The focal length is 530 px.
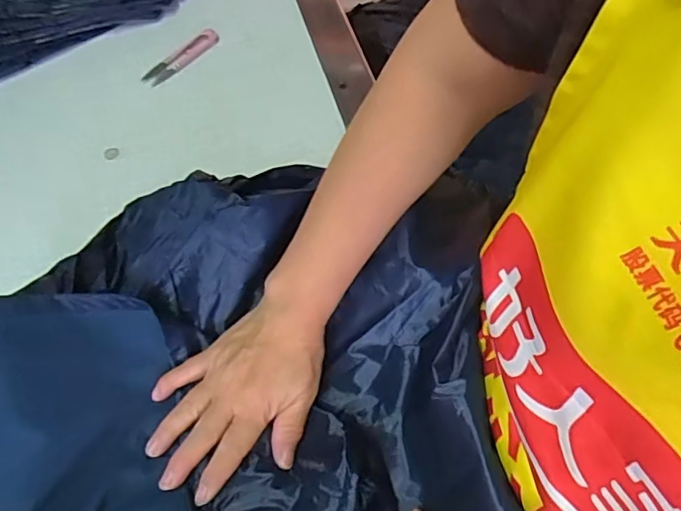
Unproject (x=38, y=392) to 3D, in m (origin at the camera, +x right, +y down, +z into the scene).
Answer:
(-0.213, 0.097, 0.376)

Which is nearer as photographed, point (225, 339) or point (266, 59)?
point (225, 339)

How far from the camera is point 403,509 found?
14.60 inches

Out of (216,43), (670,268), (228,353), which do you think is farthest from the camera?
(216,43)

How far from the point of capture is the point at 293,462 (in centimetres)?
38.2

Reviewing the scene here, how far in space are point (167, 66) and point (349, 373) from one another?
0.41m

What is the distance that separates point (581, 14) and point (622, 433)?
0.15m

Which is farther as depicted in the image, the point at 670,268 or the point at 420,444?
the point at 420,444

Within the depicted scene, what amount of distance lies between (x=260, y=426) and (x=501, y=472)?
0.17 metres

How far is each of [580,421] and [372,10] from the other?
3.540 ft

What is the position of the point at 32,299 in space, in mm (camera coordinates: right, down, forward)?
(-221, 31, 382)

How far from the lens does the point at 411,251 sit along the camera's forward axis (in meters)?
0.40

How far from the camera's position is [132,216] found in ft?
1.45

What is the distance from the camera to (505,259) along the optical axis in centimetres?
22.9

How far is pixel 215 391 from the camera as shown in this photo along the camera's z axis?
39.5 cm

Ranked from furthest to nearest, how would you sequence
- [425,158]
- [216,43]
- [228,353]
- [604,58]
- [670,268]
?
1. [216,43]
2. [228,353]
3. [425,158]
4. [604,58]
5. [670,268]

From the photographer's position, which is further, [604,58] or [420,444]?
[420,444]

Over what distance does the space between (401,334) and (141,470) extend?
8.43 inches

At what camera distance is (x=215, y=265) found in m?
0.42

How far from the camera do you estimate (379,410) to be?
1.320 ft

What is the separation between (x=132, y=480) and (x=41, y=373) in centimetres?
10.0

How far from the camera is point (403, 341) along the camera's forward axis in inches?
16.00

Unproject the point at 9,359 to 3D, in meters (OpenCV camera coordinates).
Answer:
(-0.231, 0.073, 0.371)
